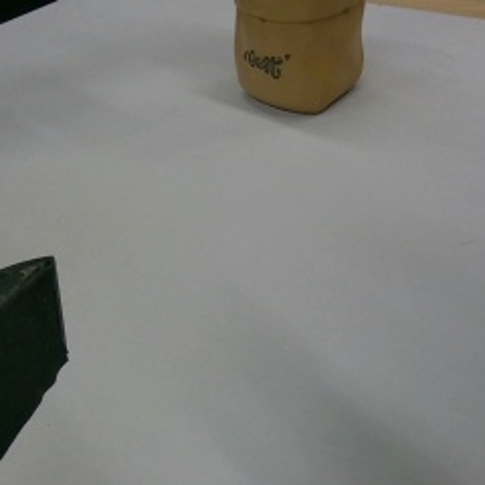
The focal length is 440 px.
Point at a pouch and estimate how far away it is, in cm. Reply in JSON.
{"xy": [298, 53], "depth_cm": 25.4}
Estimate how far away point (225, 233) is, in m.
0.217
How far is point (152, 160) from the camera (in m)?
0.273
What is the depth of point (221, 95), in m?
0.319
